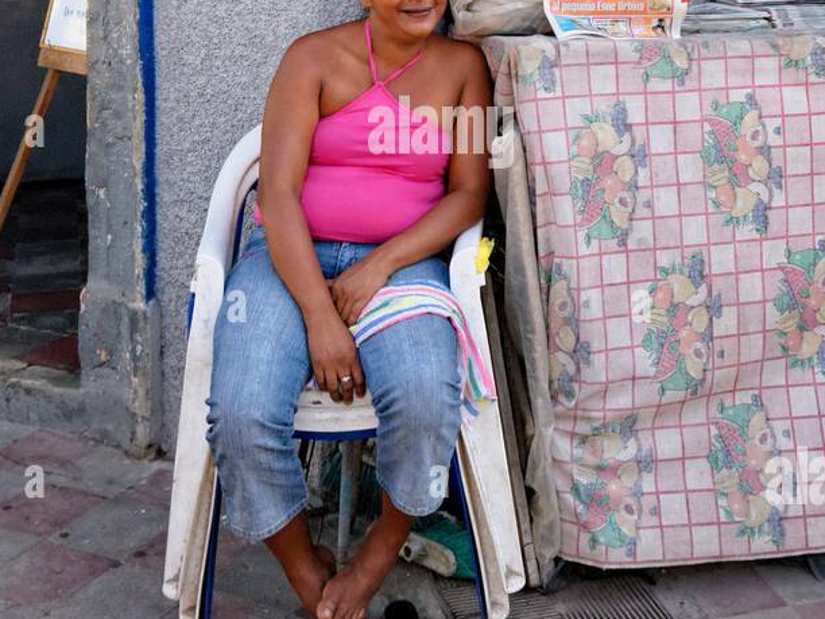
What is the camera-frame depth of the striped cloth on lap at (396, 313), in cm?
282.2
